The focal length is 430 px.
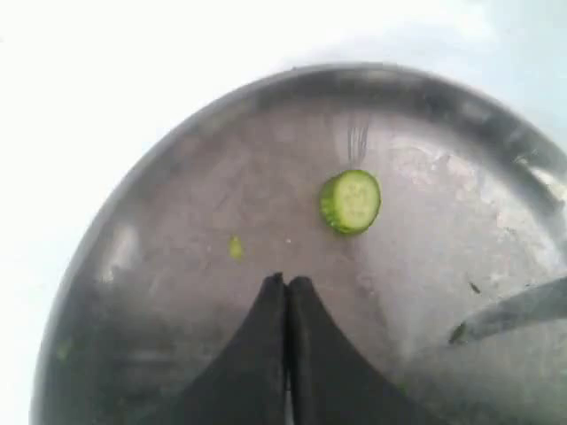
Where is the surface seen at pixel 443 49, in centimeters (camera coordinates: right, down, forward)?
(9.0, -8.0, 24.4)

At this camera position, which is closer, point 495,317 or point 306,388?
point 306,388

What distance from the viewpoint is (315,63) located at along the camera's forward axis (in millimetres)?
223

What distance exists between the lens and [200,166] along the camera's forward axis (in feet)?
0.634

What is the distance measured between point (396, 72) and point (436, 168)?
52 mm

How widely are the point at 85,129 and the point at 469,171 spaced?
183mm

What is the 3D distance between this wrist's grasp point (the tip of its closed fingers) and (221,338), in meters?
0.064

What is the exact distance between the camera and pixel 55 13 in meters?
0.210

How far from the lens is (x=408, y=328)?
0.189m

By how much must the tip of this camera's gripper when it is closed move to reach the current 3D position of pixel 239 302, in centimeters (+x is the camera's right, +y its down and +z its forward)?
(-1.9, 1.3, 5.8)

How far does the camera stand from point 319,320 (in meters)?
0.091

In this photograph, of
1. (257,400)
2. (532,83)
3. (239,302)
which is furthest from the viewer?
(532,83)

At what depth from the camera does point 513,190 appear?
218 mm

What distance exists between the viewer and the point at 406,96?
0.218m

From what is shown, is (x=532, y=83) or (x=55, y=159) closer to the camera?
(x=55, y=159)

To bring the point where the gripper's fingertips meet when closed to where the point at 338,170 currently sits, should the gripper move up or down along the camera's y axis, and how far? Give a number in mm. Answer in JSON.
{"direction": "up", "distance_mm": 42}

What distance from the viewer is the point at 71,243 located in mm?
176

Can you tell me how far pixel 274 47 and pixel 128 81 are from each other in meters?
0.074

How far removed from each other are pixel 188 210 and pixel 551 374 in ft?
0.565

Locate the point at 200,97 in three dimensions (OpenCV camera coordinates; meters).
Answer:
(-0.038, -0.045, 0.206)

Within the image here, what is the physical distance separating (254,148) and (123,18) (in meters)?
0.093

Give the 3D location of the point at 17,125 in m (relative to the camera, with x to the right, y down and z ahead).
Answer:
(-0.115, -0.029, 0.191)

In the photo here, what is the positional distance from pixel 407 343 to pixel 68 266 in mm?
142

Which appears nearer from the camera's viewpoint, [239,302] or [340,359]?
[340,359]

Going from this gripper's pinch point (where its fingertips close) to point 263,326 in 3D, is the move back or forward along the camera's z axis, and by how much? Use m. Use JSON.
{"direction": "back", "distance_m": 0.031}

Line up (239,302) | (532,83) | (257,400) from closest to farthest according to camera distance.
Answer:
(257,400)
(239,302)
(532,83)

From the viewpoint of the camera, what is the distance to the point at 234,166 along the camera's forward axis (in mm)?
196
